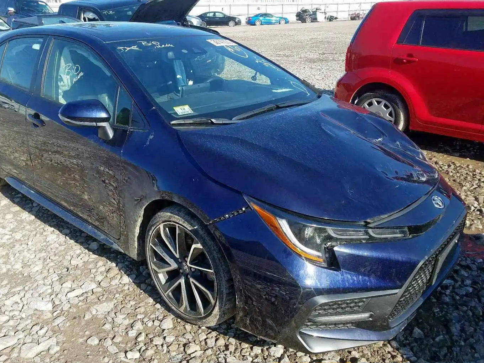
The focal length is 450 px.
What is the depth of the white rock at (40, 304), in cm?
296.7
